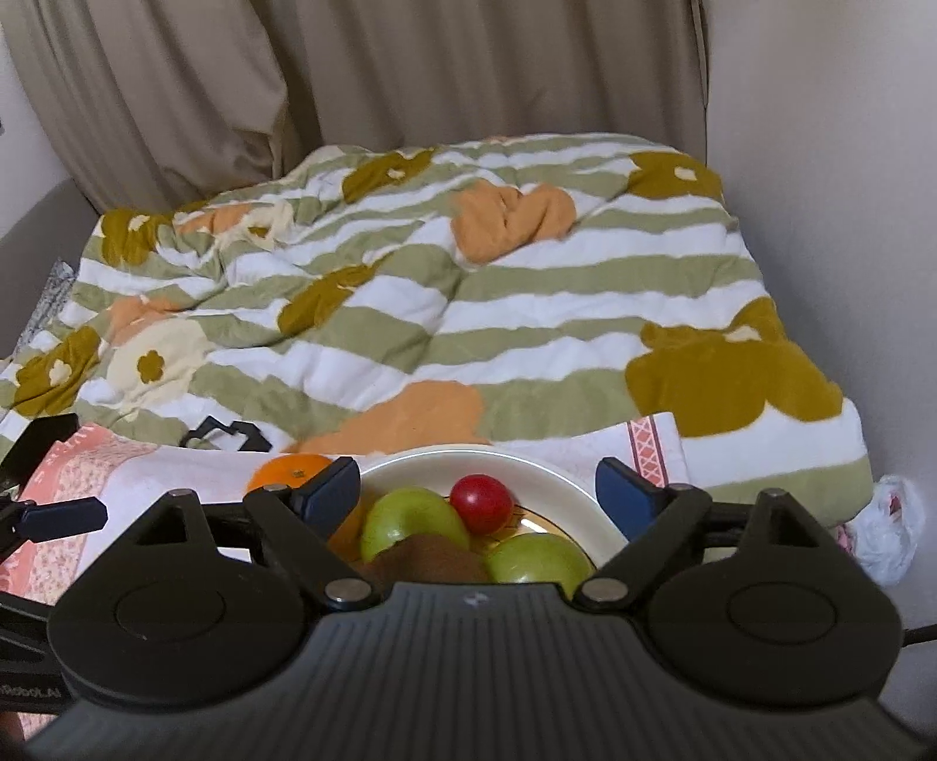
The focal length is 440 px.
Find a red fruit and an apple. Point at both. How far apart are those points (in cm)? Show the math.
Red fruit: pixel (483, 500), depth ≈ 20.8 cm
Apple: pixel (408, 511), depth ≈ 18.8 cm
Gap across the image ≈ 3.4 cm
Depth gap = 20.8 − 18.8 = 2.0 cm
Straight-line distance = √(gap across the image² + depth gap²) = √(3.4² + 2.0²) = 3.9 cm
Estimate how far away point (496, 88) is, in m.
1.013
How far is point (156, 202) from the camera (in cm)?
117.4
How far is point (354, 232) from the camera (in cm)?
79.8
